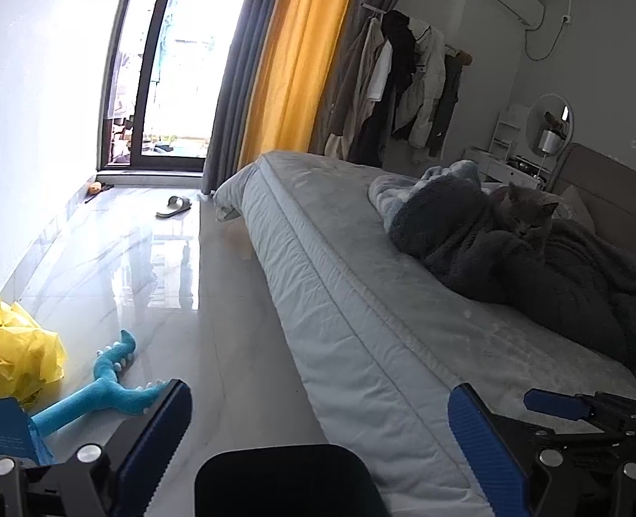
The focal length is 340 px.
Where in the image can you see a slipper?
[175,207]

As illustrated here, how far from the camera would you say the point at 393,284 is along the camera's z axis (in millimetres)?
507

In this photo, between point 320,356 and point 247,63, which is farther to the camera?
point 247,63

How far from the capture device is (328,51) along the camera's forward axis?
5.821ft

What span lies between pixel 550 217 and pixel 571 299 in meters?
0.158

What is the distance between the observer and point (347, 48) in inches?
68.40

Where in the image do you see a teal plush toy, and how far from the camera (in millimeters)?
(105, 395), 598 millimeters

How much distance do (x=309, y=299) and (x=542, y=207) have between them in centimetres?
47.4

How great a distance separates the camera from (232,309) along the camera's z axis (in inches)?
42.20

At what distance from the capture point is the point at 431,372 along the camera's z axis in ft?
1.192

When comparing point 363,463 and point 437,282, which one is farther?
point 437,282

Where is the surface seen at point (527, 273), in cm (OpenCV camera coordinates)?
(35.1, 1.7, 49.4)

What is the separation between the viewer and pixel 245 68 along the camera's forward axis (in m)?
1.646

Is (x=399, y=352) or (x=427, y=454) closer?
(x=427, y=454)

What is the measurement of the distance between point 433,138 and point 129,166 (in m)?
2.051

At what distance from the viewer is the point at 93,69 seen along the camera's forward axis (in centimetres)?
135.8

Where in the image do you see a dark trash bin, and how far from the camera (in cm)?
(354, 483), 37.3 cm

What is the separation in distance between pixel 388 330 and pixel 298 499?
306 mm

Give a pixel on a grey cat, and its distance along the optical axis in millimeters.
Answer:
[525, 218], 539 millimeters

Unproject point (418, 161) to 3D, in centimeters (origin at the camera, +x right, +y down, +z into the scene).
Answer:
(72.6, -71.4, 233.6)

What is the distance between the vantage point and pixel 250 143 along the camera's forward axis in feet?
6.176

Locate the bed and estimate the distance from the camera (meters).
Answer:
(376, 312), 0.469 meters
